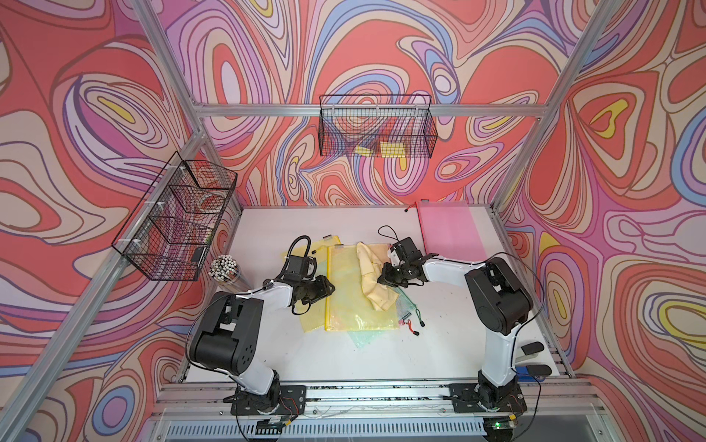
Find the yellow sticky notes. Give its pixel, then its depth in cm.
(397, 150), 84.6 cm
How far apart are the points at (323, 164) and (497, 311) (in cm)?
83.7
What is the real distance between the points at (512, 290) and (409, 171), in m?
0.711
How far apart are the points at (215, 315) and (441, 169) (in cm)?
98.8
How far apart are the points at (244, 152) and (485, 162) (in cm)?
96.9
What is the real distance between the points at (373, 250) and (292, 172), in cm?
47.1
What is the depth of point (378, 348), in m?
0.847
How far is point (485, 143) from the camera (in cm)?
103.6
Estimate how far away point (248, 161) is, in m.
1.086
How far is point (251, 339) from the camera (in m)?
0.480
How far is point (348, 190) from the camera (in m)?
1.208
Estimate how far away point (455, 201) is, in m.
1.265
